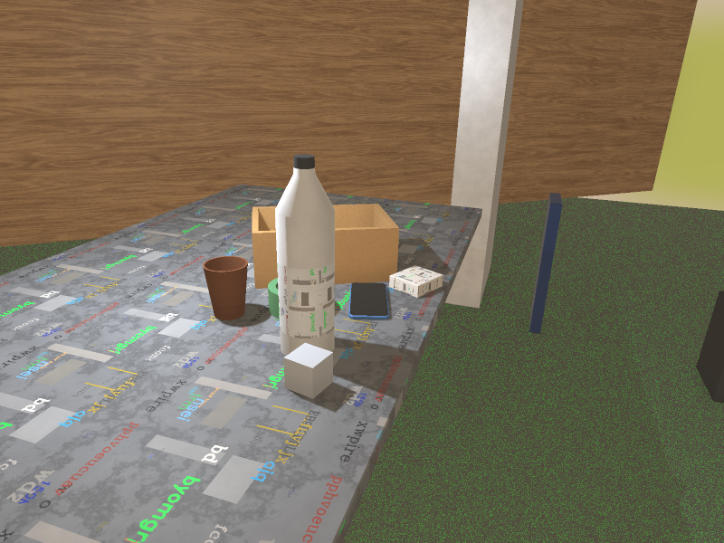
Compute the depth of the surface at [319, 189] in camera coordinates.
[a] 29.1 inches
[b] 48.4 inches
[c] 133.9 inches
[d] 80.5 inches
a

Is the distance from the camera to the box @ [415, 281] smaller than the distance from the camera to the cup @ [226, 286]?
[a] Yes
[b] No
b

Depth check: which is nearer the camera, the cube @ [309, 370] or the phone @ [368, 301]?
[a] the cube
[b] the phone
a

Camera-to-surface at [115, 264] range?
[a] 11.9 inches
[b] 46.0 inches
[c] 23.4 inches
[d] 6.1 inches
b

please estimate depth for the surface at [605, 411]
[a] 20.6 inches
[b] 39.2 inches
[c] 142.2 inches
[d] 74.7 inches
d

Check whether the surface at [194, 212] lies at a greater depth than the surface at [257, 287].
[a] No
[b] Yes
b

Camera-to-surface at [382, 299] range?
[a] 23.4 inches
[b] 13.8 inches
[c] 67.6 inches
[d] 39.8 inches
d

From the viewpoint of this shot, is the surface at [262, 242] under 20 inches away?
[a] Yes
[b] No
b

